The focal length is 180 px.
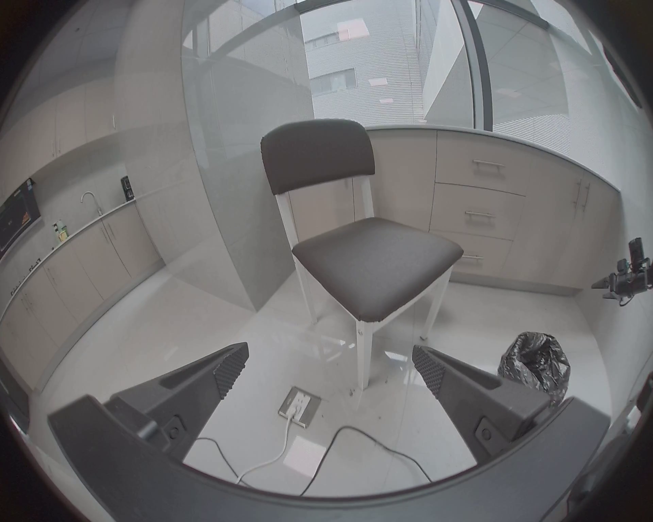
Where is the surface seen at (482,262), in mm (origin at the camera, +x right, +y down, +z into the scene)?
(813, 4, 733)

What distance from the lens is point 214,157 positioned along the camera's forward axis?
539 millimetres

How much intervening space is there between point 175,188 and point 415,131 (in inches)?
42.00

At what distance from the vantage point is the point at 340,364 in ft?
2.069

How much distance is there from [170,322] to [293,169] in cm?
118.2

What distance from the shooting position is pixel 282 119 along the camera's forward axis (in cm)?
82.9

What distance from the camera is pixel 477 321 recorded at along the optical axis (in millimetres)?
665

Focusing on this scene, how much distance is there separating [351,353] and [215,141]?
99.6cm

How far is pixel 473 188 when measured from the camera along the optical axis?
1.926 ft

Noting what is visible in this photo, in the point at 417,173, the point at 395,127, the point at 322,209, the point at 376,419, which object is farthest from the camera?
the point at 322,209

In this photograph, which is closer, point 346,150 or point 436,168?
point 346,150

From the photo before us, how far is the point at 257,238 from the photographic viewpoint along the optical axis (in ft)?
2.781

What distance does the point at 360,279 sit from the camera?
0.355 m

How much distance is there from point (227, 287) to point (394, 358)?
2.889 feet

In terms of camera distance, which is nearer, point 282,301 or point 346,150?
point 346,150

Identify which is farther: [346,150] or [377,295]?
[346,150]

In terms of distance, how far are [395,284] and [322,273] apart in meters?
0.162

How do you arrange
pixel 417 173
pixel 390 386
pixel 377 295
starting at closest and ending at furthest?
pixel 377 295 < pixel 390 386 < pixel 417 173

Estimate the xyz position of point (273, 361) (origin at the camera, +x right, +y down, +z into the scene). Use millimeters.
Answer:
(-222, 417, 662)

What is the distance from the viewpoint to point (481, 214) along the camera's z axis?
0.617 metres

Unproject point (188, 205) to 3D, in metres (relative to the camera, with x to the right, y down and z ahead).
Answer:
(-0.609, -0.249, 0.630)

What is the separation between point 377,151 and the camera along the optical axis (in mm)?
678

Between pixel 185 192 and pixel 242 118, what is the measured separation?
0.412 m
